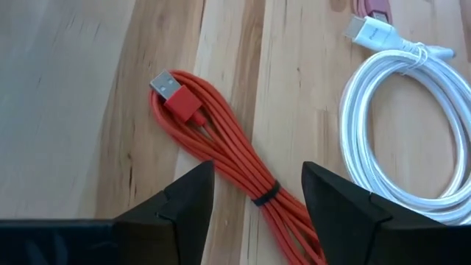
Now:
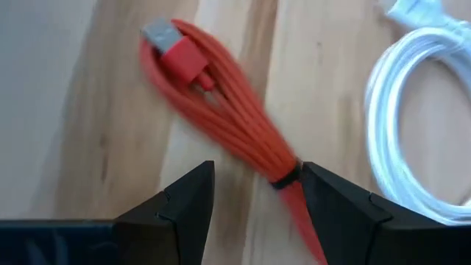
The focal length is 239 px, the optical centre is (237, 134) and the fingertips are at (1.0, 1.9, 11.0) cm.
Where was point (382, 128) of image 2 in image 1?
[354, 134]
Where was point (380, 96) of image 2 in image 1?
[351, 108]
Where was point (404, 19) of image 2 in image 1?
[368, 44]
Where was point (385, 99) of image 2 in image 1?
[356, 110]
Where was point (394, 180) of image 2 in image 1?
[368, 179]
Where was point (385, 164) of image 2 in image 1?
[359, 165]
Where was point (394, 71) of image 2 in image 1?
[362, 87]
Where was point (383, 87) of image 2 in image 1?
[354, 100]
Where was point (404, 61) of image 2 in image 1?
[371, 78]
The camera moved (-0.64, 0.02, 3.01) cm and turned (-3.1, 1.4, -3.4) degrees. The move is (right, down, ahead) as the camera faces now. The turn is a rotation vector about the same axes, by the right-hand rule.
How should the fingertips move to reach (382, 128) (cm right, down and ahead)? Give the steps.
Match in image 1: (354, 134)
Lens distortion: small
Corrected for the turn = (354, 134) rotated by (3.1, -1.4, 3.4) degrees = (347, 128)
Parallax in x = 347 - 382 = -35 px
Pixels from centre = 347 - 237 = 110 px
Depth = (focal length * move right - pixels from centre * move ahead) / parallax = (239 * (-0.64) - 110 * 3.01) / (-35) = (-152.96 - 331.1) / (-35) = -484.06 / (-35) = 13.8 cm
Right of the camera = (x - centre x) * depth / focal length = (382 - 237) * 13.8 / 239 = 8.4 cm
Down from the camera = (y - centre y) * depth / focal length = (128 - 134) * 13.8 / 239 = -0.3 cm
From the fingertips = (right, down, depth) - fingertips = (8.4, -0.3, 13.8) - (1.0, 1.9, 11.0) = (7.4, -2.2, 2.8) cm
Between the fingers? no
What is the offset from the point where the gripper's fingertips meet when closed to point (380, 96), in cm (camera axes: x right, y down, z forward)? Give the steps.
Match in image 1: (351, 108)
Lens distortion: small
Corrected for the turn = (351, 108) rotated by (3.1, -1.4, 3.4) degrees = (346, 102)
Parallax in x = 346 - 380 = -34 px
Pixels from centre = 346 - 237 = 109 px
Depth = (focal length * move right - pixels from centre * move ahead) / parallax = (239 * (-0.64) - 109 * 3.01) / (-34) = (-152.96 - 328.09) / (-34) = -481.05 / (-34) = 14.1 cm
Right of the camera = (x - centre x) * depth / focal length = (380 - 237) * 14.1 / 239 = 8.4 cm
Down from the camera = (y - centre y) * depth / focal length = (96 - 134) * 14.1 / 239 = -2.2 cm
From the fingertips = (right, down, depth) - fingertips = (8.4, -2.2, 14.1) - (1.0, 1.9, 11.0) = (7.4, -4.1, 3.1) cm
Between the fingers? no
